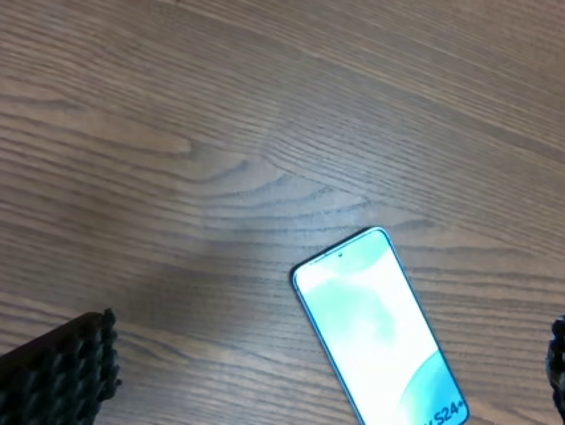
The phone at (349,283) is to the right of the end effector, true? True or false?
true
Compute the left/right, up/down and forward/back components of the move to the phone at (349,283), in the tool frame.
right by 2.1 centimeters, down by 11.9 centimeters, forward by 16.7 centimeters
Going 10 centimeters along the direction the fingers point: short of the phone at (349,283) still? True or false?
true
